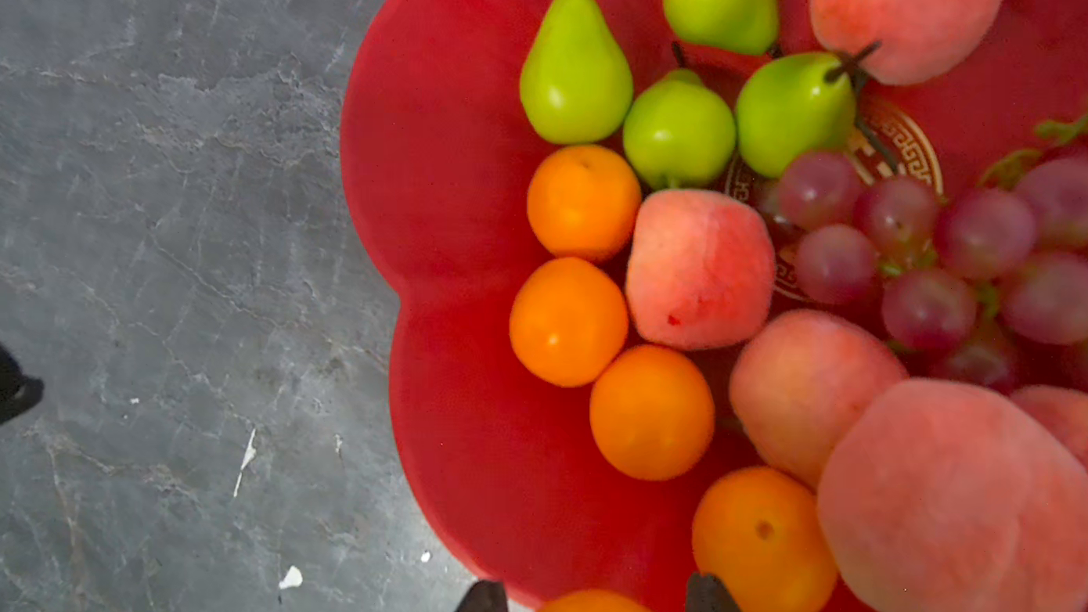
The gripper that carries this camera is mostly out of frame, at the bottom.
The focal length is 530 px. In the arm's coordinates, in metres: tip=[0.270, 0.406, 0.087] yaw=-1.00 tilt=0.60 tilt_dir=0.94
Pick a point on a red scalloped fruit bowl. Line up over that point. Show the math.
Red scalloped fruit bowl: at (444, 227)
Where the gripper would land: (587, 602)
Gap right in the image ≈ -0.050 m
Gap up in the image ≈ 0.075 m
Image right, in the arm's axes = (cos(yaw), sin(yaw)) = (cos(-1.00), sin(-1.00)) = (0.540, -0.841)
Image up, in the arm's axes = (-sin(yaw), cos(yaw)) = (0.841, 0.540)
Move = gap right × image right + gap up × image up = -0.050 × (0.540, -0.841) + 0.075 × (0.841, 0.540) = (0.036, 0.083) m
Goal = tip + move = (0.270, 0.406) + (0.036, 0.083) = (0.306, 0.489) m
Distance to move = √(0.036² + 0.083²) = 0.090 m
Already lined up (within 0.02 m)? 0.090 ≥ 0.02, so no
